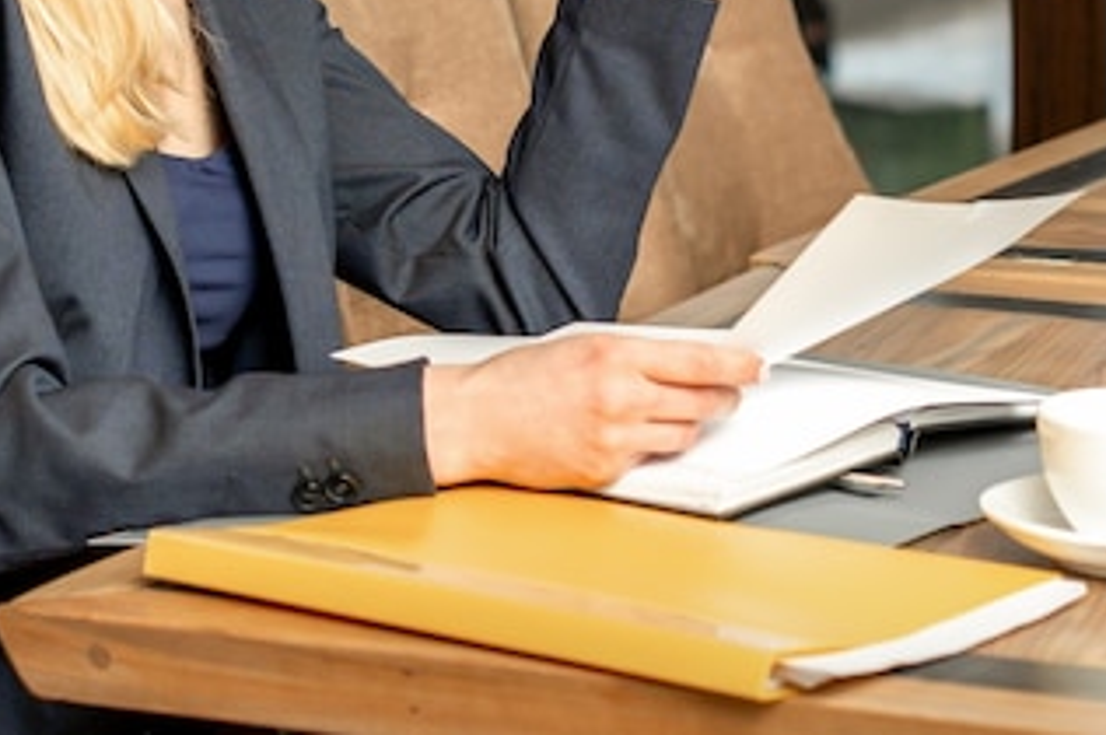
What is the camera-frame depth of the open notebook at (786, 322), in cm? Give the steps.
Edge pixels: (340, 359), (1075, 193)
Actual size across the line of sight: about 38.2 cm
Apparent size = sqrt((1075 - 340)^2 + (359 - 193)^2) = 754 px
Focal length: about 5180 px
Depth = focal length * actual size / apparent size = 5180 * 38.2 / 754 = 262.4 cm
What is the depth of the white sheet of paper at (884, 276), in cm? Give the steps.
Edge pixels: (750, 350), (1069, 192)
Actual size across the line of sight: about 18.4 cm
Apparent size = sqrt((1069 - 750)^2 + (350 - 192)^2) = 356 px
Depth = focal length * actual size / apparent size = 5180 * 18.4 / 356 = 267.7 cm
